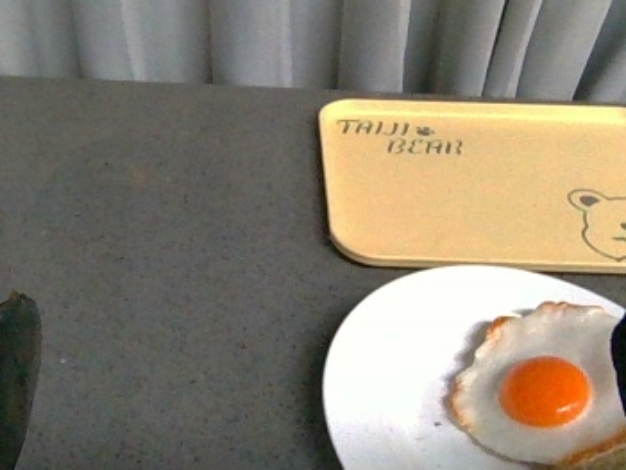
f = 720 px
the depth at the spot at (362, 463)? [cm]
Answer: 33.6
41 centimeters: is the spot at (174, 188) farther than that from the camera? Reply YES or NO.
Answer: YES
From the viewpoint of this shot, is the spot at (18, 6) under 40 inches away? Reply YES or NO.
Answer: YES
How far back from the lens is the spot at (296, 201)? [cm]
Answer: 54.5
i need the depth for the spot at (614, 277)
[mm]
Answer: 497
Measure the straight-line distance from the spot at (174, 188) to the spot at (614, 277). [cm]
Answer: 31.9
